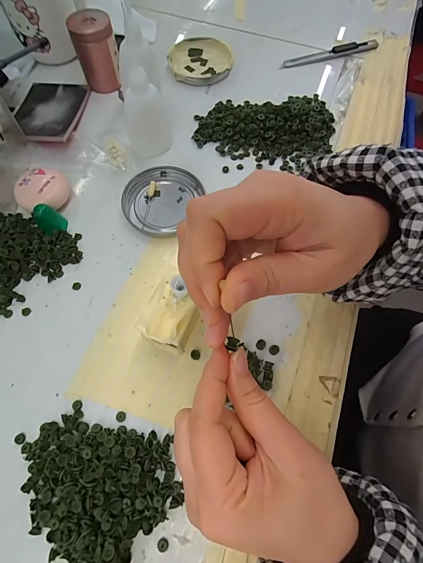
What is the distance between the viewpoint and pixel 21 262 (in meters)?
0.266

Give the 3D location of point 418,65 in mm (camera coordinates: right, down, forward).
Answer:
(671, -705, 1007)

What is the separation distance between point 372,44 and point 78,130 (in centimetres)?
38.7

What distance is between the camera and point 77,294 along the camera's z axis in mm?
266

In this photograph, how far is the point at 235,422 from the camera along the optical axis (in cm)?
16.7

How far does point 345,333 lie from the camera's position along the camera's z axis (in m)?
0.255

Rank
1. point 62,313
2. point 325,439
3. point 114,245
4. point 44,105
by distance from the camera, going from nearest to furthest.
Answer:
point 325,439, point 62,313, point 114,245, point 44,105

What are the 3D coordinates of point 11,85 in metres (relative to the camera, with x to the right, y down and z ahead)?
(-0.237, -0.232, 0.361)

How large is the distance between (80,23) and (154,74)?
87mm

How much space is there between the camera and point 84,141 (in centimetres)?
32.9

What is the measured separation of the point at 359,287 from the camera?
192mm

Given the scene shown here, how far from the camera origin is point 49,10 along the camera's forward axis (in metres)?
0.329

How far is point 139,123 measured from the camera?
11.57 inches

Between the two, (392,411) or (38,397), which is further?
(392,411)

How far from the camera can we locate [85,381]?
0.238m

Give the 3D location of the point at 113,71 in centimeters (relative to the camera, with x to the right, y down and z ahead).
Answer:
(-11.2, -24.1, 35.2)

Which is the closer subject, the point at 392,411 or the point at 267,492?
the point at 267,492

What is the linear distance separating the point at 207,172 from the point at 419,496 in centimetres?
32.0

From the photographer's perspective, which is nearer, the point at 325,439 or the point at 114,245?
the point at 325,439

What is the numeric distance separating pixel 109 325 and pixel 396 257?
21.2cm

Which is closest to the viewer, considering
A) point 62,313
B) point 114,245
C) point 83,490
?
point 83,490

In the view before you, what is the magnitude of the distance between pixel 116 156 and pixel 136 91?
0.070 m

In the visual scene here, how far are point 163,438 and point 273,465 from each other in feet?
0.325
